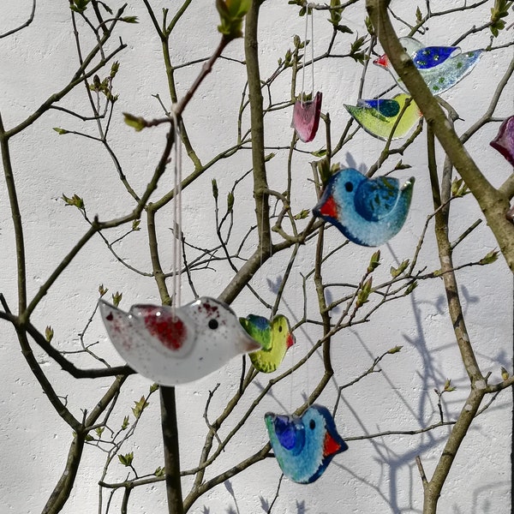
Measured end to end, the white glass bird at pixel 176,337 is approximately 8 centimeters.
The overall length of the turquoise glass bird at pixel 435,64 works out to 7 centimeters.
